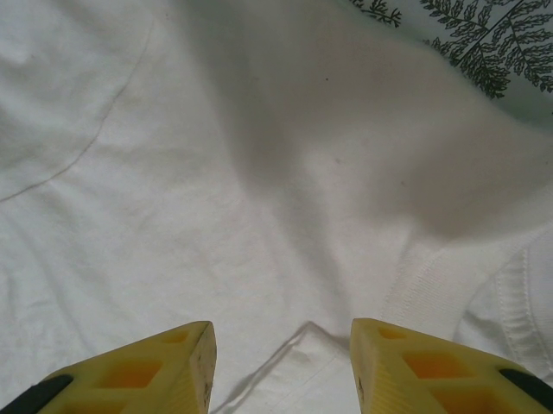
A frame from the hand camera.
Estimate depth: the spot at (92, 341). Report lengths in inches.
Approx. 7.8 in
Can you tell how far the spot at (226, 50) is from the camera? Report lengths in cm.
Approx. 11.8 cm
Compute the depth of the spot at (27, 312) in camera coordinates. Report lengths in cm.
Approx. 20.8 cm
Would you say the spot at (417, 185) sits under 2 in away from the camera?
No
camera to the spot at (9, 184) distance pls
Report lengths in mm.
Approx. 173 mm
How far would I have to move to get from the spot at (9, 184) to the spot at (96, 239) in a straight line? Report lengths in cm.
Approx. 5.6 cm
